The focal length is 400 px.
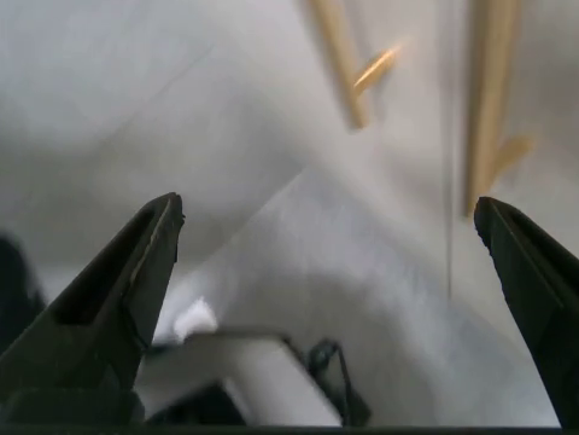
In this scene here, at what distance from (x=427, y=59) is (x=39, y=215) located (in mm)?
633

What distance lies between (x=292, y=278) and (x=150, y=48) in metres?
0.482

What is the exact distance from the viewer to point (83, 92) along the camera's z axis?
1.682 feet

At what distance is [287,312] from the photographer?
30.67 inches

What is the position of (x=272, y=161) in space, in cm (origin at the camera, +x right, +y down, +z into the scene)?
(-3.4, -11.2, 79.4)

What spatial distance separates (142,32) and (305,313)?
1.759 feet

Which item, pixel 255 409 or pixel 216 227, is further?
pixel 216 227

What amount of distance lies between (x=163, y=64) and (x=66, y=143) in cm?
17.1

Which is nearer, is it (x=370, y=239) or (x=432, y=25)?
(x=432, y=25)

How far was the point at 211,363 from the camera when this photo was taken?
600 millimetres

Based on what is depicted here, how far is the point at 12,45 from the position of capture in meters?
0.438

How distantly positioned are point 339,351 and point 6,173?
0.579 meters

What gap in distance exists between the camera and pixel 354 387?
672 mm

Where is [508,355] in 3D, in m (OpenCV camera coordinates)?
(0.335, 0.212, 0.592)

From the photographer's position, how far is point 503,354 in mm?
596

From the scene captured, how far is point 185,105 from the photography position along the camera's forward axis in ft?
1.977

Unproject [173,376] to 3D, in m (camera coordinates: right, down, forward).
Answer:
(-0.182, 0.250, 0.628)

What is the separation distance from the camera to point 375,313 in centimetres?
70.1

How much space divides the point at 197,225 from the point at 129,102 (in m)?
0.310

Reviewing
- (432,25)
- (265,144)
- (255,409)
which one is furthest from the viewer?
(265,144)

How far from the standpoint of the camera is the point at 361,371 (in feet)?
2.217

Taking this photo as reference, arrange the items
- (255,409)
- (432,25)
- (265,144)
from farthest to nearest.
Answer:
(265,144)
(255,409)
(432,25)
